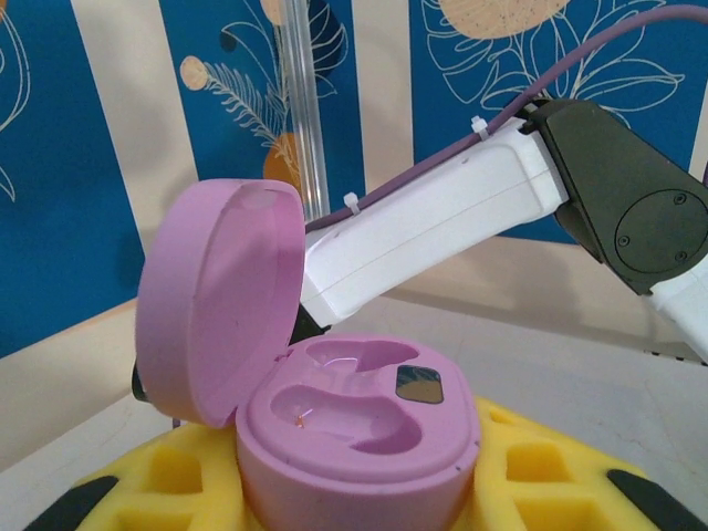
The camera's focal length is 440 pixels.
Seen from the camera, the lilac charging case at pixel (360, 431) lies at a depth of 7.1 centimeters.
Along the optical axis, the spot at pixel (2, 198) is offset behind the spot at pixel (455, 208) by 24.1 centimeters.
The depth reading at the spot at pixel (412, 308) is 81.8 centimeters.
